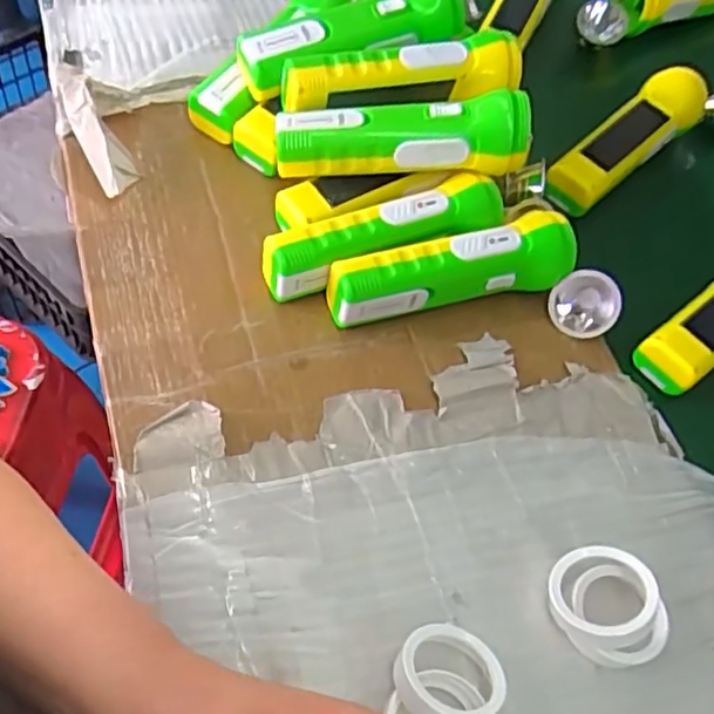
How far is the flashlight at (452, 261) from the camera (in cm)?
43.3
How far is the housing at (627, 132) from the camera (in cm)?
50.5
